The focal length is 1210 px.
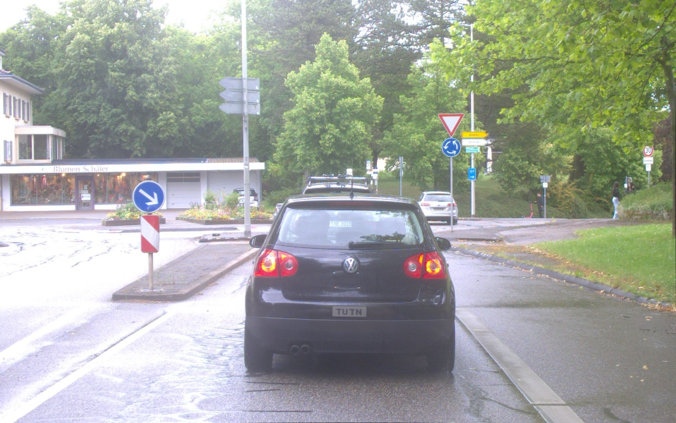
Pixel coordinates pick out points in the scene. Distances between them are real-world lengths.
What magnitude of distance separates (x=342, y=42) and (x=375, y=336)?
6580 cm

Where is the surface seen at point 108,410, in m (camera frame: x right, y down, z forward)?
(-1.55, 1.38, 8.25)

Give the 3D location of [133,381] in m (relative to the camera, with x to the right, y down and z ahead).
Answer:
(-1.58, 1.35, 9.44)

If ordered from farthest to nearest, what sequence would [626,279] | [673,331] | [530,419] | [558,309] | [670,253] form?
[670,253], [626,279], [558,309], [673,331], [530,419]

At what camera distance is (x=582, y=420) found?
26.4 feet

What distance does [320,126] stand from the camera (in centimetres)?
7174

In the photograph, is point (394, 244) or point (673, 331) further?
point (673, 331)

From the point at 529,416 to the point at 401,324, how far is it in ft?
4.33

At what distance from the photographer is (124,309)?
14.7 meters

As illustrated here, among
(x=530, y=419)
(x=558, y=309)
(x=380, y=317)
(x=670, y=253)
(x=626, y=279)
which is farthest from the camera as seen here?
(x=670, y=253)

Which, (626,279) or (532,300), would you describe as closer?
(532,300)

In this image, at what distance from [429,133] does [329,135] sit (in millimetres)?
6546

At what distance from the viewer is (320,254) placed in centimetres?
929

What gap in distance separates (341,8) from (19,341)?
227 ft

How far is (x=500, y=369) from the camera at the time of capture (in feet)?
34.2

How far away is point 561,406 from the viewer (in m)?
8.63

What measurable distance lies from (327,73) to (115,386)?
6592cm

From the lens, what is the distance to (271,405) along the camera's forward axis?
8.53 meters

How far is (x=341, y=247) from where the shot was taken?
35.9 feet

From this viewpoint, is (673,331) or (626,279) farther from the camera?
(626,279)

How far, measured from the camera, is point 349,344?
9128 millimetres

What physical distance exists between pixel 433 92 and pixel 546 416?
7009 cm

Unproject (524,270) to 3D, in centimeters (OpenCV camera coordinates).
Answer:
(359, 120, 2292)
